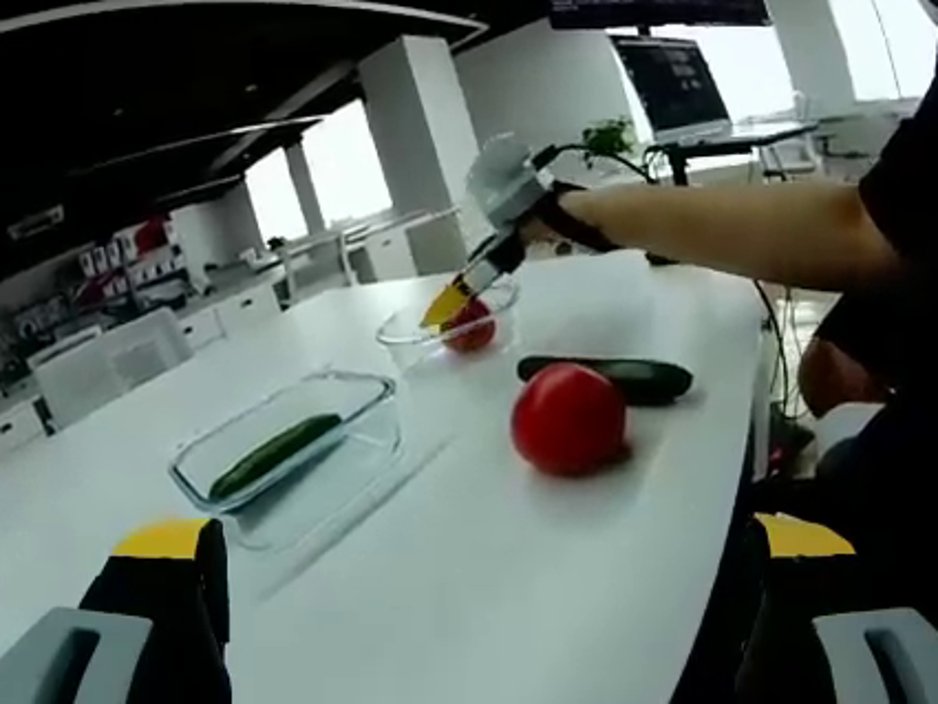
The red tomato at <570, 411> doesn't move. Which way, right or left, does the container at <321, 482> need to travel in the image to reach it?
Answer: right
Compared to the container at <321, 482>, is the dark green cucumber at <649, 382> more to the left or to the right in this photo?
Answer: right
The red tomato at <570, 411> wider than 16 cm?
Answer: no
